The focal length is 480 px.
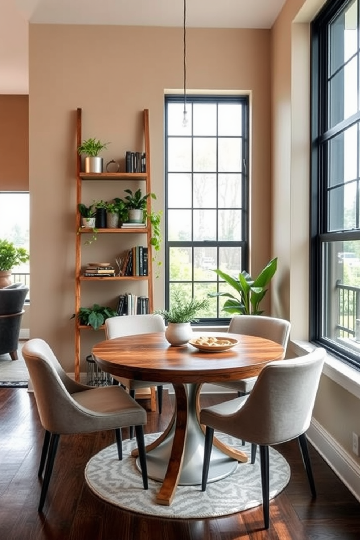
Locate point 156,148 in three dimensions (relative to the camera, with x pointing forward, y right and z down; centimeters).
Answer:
(433, -21, -109)

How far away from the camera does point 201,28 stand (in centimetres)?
431

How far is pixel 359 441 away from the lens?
2.53m

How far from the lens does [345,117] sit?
122 inches

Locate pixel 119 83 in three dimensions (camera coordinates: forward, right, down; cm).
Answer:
(430, -54, -167)

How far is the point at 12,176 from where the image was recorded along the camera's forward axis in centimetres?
721

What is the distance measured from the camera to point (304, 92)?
11.8 ft

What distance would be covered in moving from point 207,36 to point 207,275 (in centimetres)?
216

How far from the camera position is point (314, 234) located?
3559 mm

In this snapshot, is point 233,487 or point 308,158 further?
point 308,158

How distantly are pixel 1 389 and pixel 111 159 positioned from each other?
2.35 meters

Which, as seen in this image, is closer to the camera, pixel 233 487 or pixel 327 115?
pixel 233 487

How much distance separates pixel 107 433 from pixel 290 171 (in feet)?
7.61

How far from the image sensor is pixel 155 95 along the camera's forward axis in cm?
432

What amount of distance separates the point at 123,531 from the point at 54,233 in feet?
9.01

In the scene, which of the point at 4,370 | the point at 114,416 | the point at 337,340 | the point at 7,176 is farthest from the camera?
the point at 7,176

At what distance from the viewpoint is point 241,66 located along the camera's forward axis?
4359mm

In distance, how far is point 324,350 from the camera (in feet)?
7.80

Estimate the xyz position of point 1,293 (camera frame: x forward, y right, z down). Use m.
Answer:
(5.23, -1.93, 0.25)

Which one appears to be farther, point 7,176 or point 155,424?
point 7,176

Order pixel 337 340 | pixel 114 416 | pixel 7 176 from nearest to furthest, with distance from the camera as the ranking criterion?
pixel 114 416 < pixel 337 340 < pixel 7 176

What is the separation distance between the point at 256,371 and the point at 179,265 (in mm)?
2293

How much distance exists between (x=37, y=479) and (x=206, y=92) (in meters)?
3.44
